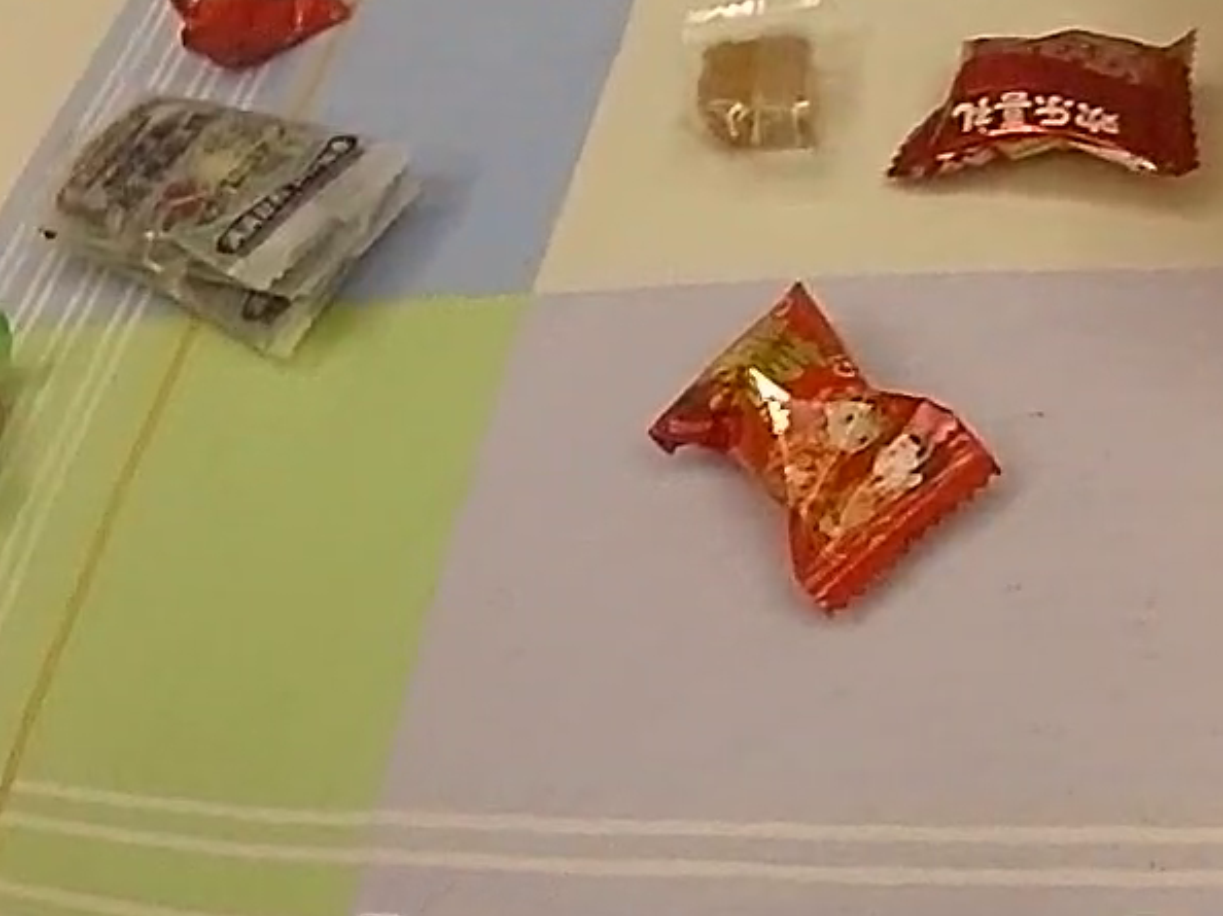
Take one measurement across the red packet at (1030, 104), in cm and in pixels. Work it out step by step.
True span ≈ 4.3 cm
Endpoints: (940, 106), (1196, 102)
Span in pixels = √((1196 − 940)² + (106 − 102)²) = 256 px
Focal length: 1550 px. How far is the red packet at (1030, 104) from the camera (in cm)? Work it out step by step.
Distance from the camera = focal length × true span ÷ span in pixels = 1550 × 4.3 ÷ 256 = 26.0 cm
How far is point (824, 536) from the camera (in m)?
0.22
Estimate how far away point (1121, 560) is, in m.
0.21
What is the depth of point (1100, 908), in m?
0.19
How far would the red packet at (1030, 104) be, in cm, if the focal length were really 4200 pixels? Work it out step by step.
Distance from the camera = focal length × true span ÷ span in pixels = 4200 × 4.3 ÷ 256 = 70.5 cm
